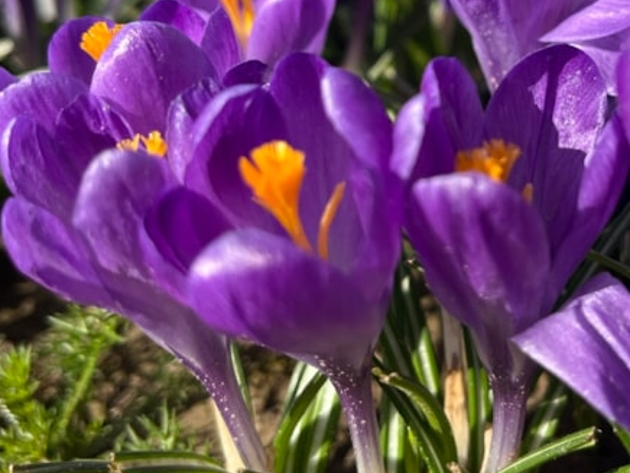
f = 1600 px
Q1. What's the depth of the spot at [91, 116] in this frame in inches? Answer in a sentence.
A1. The spot at [91, 116] is at a depth of 12.5in.

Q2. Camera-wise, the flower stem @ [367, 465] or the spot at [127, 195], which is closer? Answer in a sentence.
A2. Of the two, the flower stem @ [367, 465] and the spot at [127, 195], the one nearest the camera is the spot at [127, 195].

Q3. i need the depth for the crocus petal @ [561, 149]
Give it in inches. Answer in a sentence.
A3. From the lens, the crocus petal @ [561, 149] is about 12.9in away.

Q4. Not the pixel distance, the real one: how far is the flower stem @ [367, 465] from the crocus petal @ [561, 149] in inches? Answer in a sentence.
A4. A straight line from the flower stem @ [367, 465] to the crocus petal @ [561, 149] would be 3.2in long.

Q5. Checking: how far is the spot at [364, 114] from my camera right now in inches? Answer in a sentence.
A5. The range from the camera to the spot at [364, 114] is 11.4in.

